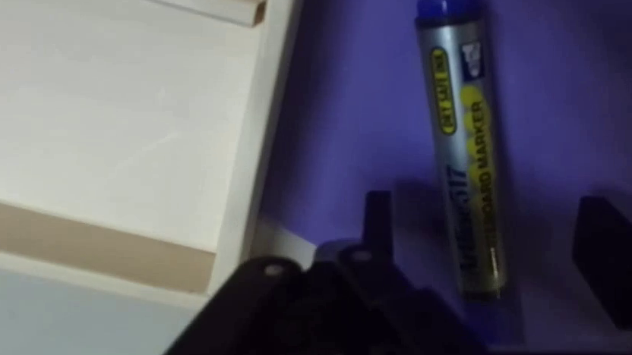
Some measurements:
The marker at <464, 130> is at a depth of 15.0 cm.
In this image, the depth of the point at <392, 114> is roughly 17.0 cm.
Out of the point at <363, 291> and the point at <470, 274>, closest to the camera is the point at <363, 291>.
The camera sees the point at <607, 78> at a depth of 15.7 cm.
